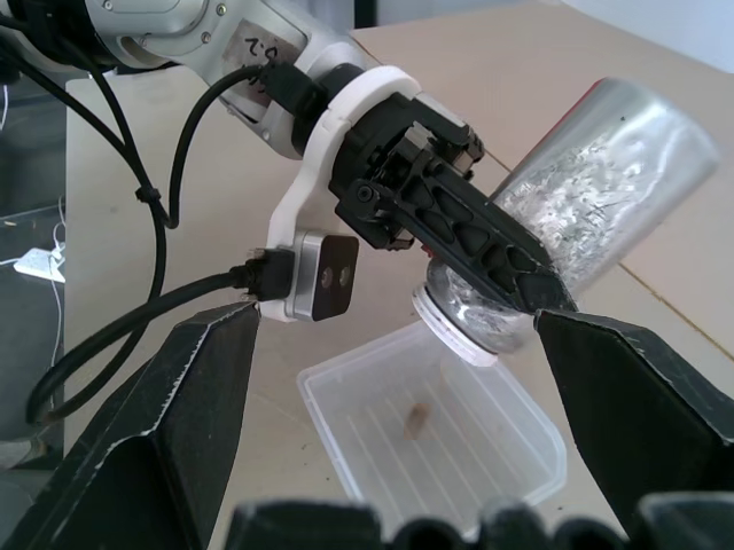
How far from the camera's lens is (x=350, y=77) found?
180 millimetres

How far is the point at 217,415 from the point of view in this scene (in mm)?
75

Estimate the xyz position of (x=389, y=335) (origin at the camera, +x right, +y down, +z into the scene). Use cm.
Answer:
(1.8, 3.9, 29.1)

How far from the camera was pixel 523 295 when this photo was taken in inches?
5.85

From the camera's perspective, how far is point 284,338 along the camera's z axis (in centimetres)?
29.2

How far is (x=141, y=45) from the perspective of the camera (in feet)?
0.681

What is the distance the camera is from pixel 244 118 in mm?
210

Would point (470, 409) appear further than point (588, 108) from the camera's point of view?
Yes

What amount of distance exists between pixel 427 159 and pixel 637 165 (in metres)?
0.068

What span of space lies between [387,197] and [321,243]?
3.3cm

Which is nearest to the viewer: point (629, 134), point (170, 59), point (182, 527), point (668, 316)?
point (182, 527)

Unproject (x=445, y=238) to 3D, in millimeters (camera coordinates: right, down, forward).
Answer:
(29, -12, 156)

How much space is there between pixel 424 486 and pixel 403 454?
0.020 meters

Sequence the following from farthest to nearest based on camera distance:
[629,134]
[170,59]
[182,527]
[170,59] > [629,134] > [182,527]

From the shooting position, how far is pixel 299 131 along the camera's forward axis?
19.3 centimetres

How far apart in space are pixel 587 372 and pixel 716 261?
0.354 metres

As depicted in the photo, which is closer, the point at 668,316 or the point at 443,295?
the point at 443,295

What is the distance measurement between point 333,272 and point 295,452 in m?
0.118

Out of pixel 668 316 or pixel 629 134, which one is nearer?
pixel 629 134

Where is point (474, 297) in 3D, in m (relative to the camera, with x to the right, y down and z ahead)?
(0.041, 0.008, 0.166)

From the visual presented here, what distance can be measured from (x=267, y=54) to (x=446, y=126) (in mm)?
84

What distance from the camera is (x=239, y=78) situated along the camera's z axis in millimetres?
189

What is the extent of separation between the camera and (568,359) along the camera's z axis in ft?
0.290
